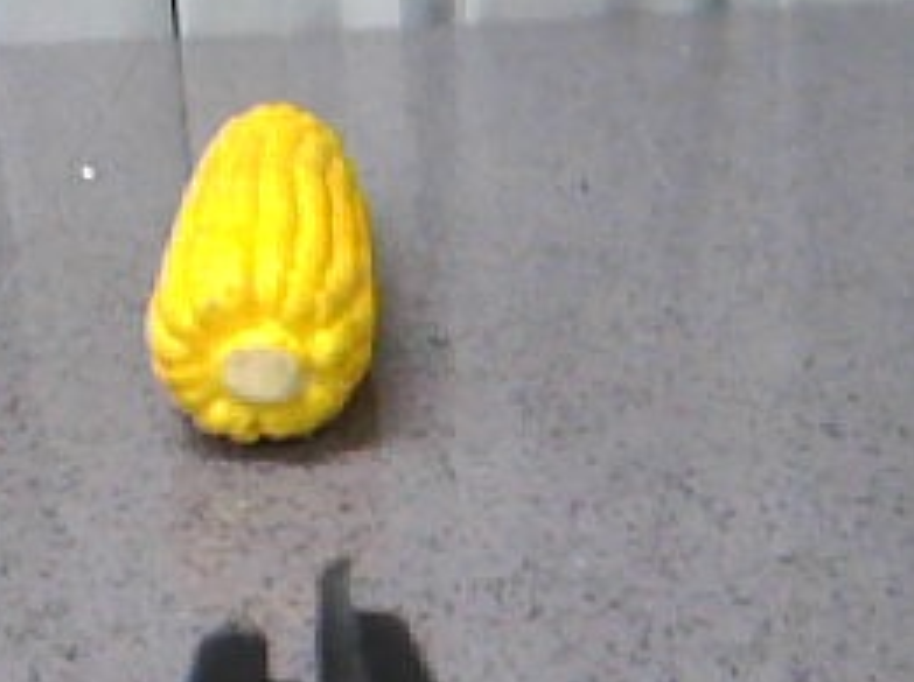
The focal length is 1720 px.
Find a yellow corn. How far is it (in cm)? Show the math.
Position in the image: (267, 292)
Opposite edges: (159, 272), (372, 272)
Span in the image = 372 - 159 = 213 px
True span ≈ 4.8 cm
Depth = focal length × true span / span in the image = 1720 × 4.8 / 213 = 38.8 cm
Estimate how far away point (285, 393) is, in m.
0.369
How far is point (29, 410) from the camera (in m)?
0.414
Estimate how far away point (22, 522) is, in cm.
36.3
